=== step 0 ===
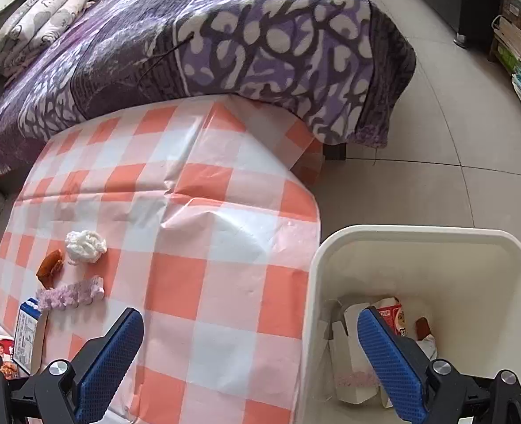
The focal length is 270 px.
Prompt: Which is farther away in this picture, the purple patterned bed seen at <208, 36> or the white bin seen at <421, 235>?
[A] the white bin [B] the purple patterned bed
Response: [B]

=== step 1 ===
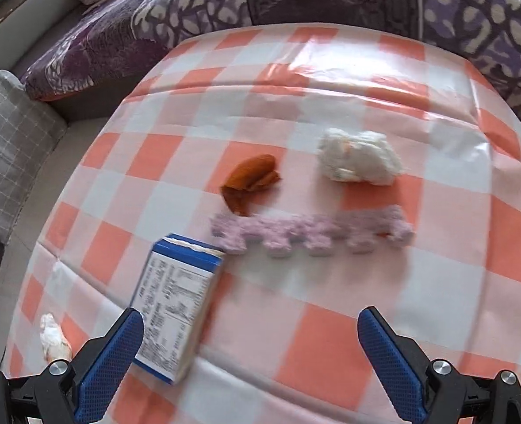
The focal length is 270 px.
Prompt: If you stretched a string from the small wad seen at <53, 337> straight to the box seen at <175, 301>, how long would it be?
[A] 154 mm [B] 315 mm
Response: [A]

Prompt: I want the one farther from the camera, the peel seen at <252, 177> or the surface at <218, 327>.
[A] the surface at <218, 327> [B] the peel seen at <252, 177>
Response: [B]

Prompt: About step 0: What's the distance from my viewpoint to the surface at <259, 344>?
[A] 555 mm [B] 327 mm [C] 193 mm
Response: [C]

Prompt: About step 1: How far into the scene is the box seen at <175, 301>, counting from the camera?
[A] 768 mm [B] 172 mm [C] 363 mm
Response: [B]

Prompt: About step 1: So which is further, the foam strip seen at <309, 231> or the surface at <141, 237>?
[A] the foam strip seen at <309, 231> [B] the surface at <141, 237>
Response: [B]

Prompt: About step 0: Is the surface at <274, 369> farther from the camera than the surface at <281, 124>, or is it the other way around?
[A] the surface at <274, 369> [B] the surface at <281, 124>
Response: [B]

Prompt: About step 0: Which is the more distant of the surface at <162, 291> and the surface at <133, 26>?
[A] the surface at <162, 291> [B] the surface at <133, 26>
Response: [B]

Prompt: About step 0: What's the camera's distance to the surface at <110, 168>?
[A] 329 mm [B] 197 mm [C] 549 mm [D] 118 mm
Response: [A]

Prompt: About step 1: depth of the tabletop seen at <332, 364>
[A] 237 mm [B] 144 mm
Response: [B]

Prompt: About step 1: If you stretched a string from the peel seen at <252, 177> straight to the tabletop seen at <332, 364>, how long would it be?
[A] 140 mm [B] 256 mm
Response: [A]

